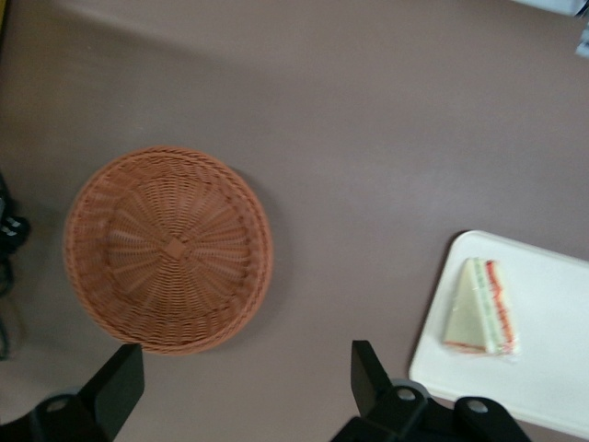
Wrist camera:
(1) Give me the depth of the basket at x=168, y=239. (Unit: mm) Reply in plain English.
Solution: From where the picture was taken, the basket at x=168, y=239 is about 536 mm away.
(2) For the basket at x=168, y=239, what's the left/right correction for the gripper? (Unit: mm) Reply in plain English.
Solution: Taken left-right from the claw, the basket at x=168, y=239 is located 179 mm to the left.
